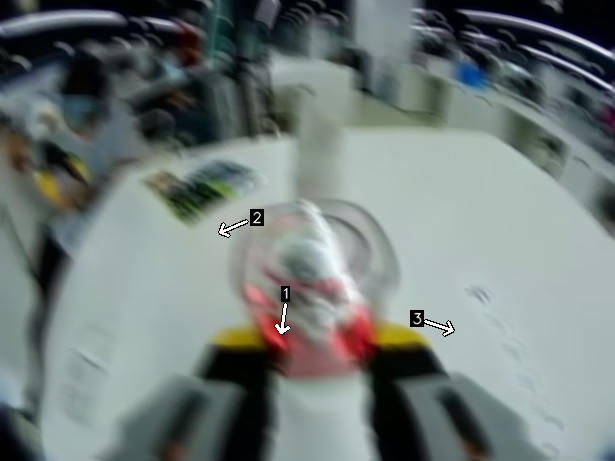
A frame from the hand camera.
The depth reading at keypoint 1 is three inches.
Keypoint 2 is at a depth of twelve inches.
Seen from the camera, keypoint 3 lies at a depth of seven inches.
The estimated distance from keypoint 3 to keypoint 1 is eight inches.
